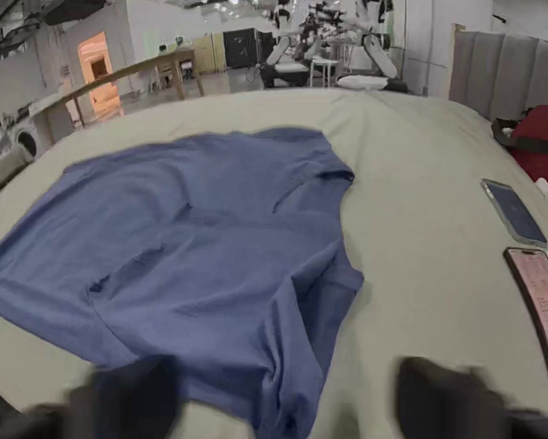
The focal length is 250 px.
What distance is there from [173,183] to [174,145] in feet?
0.59

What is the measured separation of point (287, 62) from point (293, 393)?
4.11 meters

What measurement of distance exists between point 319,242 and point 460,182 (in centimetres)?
27.1

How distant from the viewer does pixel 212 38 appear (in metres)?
6.14

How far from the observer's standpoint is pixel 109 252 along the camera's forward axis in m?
0.25

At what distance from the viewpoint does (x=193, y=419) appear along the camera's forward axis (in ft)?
0.39

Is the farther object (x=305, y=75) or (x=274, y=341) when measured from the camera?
(x=305, y=75)

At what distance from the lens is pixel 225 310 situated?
0.17 metres

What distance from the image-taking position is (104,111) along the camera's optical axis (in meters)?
5.25

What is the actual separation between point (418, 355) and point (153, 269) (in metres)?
0.24

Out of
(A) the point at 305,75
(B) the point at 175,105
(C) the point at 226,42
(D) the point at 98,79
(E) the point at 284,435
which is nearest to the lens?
(E) the point at 284,435

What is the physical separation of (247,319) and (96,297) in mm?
164

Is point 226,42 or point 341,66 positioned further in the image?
point 226,42

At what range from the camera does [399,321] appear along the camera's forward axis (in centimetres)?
16.1

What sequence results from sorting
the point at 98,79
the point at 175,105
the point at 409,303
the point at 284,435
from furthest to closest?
the point at 98,79 > the point at 175,105 > the point at 409,303 > the point at 284,435

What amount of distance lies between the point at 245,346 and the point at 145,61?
209.1cm

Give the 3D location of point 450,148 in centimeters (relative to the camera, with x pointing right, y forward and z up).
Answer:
(35.5, 41.1, 15.6)

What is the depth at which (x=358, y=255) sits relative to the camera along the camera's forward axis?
215 millimetres

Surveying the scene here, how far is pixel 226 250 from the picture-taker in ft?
0.74

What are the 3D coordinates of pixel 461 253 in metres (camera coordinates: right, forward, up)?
(0.190, 0.204, -0.030)

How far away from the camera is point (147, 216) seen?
0.29 meters

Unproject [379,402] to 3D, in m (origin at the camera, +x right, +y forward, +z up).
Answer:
(0.066, 0.117, -0.113)
